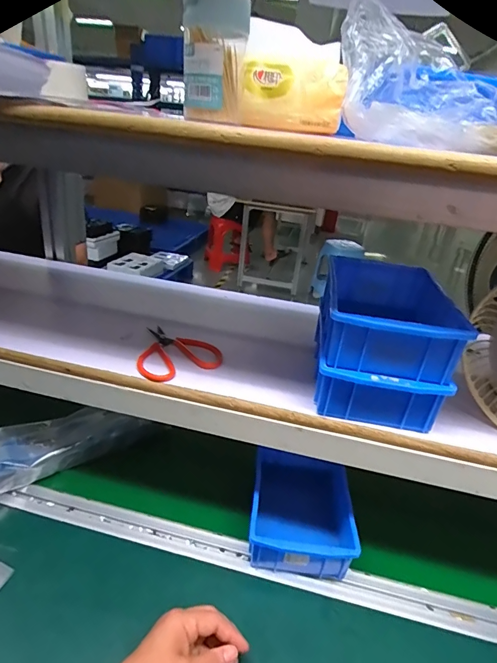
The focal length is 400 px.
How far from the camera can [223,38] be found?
0.29 meters

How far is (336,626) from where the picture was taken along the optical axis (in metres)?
0.46

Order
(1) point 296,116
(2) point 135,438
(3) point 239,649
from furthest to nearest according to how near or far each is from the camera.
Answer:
(2) point 135,438 → (3) point 239,649 → (1) point 296,116

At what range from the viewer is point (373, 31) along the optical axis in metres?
0.33

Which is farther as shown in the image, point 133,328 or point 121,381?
point 133,328

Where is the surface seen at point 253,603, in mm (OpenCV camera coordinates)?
(6, 319, 470)

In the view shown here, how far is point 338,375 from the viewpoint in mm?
401

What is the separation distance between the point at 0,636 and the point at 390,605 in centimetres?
43.4

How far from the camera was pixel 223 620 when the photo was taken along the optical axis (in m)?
0.40

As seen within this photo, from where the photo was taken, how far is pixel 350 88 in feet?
1.08

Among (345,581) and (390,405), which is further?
(345,581)

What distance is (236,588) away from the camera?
48.4 cm

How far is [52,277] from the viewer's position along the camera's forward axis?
2.589 feet

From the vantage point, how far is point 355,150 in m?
0.27

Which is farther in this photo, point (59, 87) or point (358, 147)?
point (59, 87)

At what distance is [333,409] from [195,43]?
1.130 ft

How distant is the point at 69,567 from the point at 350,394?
398 mm

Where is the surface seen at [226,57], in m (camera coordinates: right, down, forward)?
(-0.016, -0.198, 0.290)

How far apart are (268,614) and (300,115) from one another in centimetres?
52.4

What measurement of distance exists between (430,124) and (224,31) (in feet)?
0.53

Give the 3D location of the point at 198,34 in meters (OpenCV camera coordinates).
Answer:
(-0.035, -0.210, 0.283)

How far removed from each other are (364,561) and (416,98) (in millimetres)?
544

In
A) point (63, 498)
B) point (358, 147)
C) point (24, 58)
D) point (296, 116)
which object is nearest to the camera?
point (358, 147)
